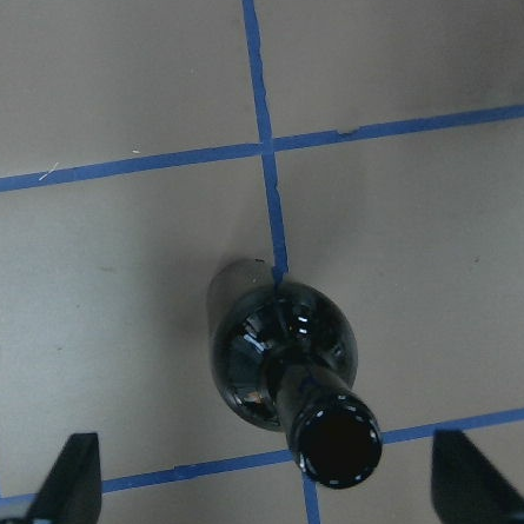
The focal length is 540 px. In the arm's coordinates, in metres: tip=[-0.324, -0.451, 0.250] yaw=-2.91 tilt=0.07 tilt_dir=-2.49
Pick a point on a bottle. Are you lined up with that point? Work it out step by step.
Bottle: at (283, 340)
Going straight down, the gripper lands at: (236, 360)
Gap right in the image ≈ 0.021 m
Gap up in the image ≈ 0.009 m
Image right, in the arm's axes = (cos(yaw), sin(yaw)) = (cos(-2.91), sin(-2.91)) = (-0.973, -0.230)
Image up, in the arm's axes = (-sin(yaw), cos(yaw)) = (0.230, -0.973)
Move = gap right * image right + gap up * image up = 0.021 * (-0.973, -0.230) + 0.009 * (0.230, -0.973) = (-0.018, -0.014) m
Goal = tip + move = (-0.324, -0.451) + (-0.018, -0.014) = (-0.342, -0.465) m
Distance to move = sqrt((-0.018)^2 + (-0.014)^2) = 0.023 m
Lined up (within 0.02 m)? 0.023 >= 0.02, so no
